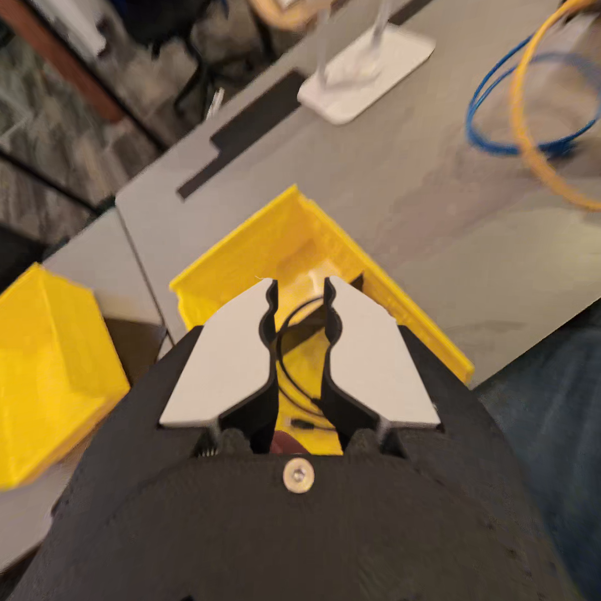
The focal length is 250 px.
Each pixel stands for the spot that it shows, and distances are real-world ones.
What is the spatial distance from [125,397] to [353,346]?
6.7 cm

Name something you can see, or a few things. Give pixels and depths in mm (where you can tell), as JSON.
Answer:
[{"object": "thin black cable", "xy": [280, 352]}, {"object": "yellow bin", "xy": [227, 260], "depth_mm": 351}]

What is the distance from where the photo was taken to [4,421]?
42.5cm

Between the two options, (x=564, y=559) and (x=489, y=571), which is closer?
(x=489, y=571)

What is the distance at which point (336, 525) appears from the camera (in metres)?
0.043

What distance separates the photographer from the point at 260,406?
7.1cm

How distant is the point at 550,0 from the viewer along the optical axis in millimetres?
425

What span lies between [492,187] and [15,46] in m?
6.894

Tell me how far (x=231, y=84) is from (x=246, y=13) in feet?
3.761

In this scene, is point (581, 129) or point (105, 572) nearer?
point (105, 572)

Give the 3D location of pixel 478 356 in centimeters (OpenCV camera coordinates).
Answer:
(20.7, 6.5, 29.4)

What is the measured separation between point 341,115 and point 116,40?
3999mm

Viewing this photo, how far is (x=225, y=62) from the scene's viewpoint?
168.6 cm

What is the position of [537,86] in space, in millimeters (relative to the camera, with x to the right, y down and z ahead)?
(359, -324, 382)

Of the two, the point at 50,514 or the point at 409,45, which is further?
the point at 409,45

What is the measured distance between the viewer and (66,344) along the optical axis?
0.381m

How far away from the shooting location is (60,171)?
218.2 cm

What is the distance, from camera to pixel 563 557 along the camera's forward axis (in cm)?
23.7
